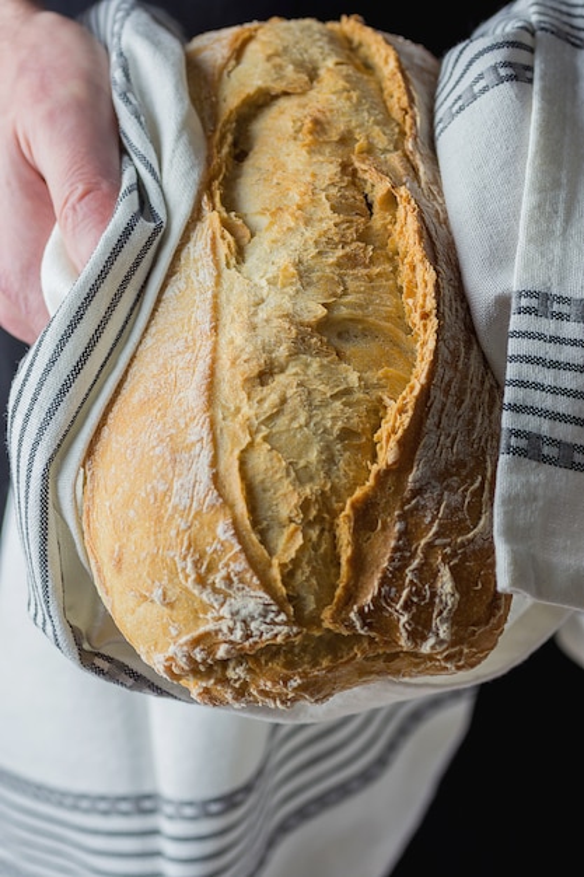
Operator: Please report the distance between the lens and the bread loaf @ (301, 392). Reply in plain English.
Robot: Approximately 508 mm.
Operator: I need to know if pixel (502, 66) is closer than 1100 mm to the camera.
Robot: Yes.
Operator: Where along the depth axis is pixel (348, 189), counting from the camera? Reply in plain English.
Robot: Looks like 551 mm.
Operator: How much distance separates the camera from pixel (84, 69)? Reply in plain English.
Robot: The depth is 597 mm.
Operator: Estimate the distance from the camera to pixel (34, 526). Reply in plain English.
Robot: It's about 546 mm away.
